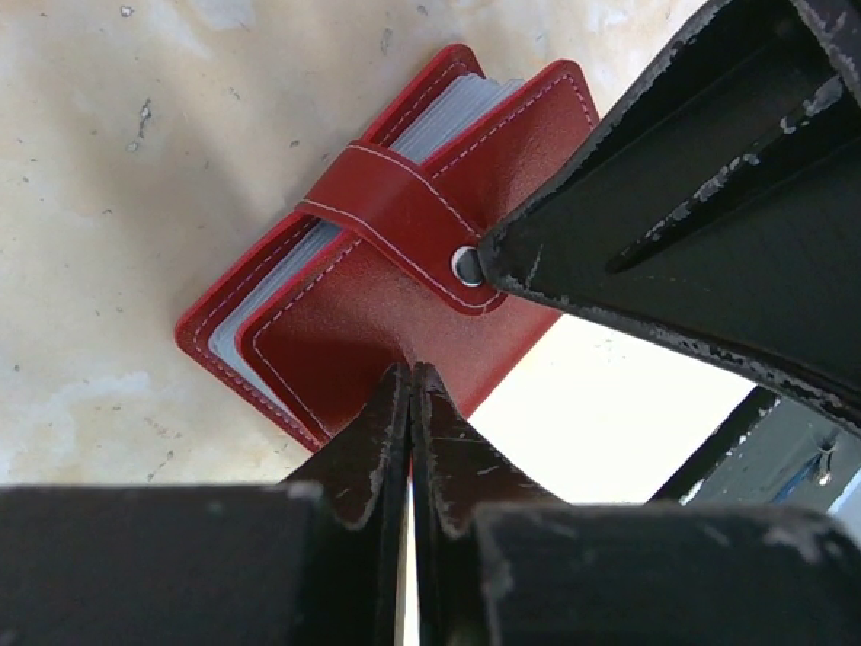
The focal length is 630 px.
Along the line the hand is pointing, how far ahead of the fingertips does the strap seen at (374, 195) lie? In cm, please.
2.4 cm.
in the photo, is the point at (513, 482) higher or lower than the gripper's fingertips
Lower.
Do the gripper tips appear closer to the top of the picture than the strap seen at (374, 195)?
No.
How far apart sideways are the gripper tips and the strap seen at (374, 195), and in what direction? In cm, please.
Left: 0.7 cm.
